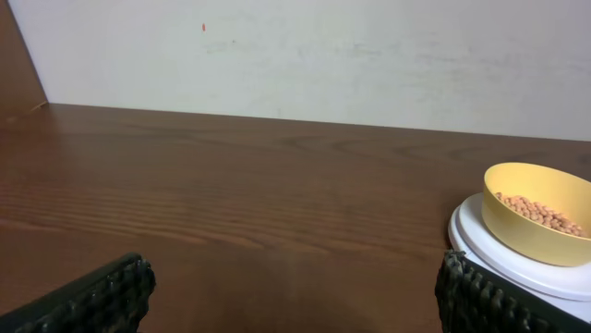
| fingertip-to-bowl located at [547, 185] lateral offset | Right: 270 mm. |
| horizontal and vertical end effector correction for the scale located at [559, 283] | Right: 224 mm and down: 128 mm. |
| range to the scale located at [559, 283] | 253 mm. |
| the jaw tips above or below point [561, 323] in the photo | Above. |
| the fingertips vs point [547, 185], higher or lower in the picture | Lower. |
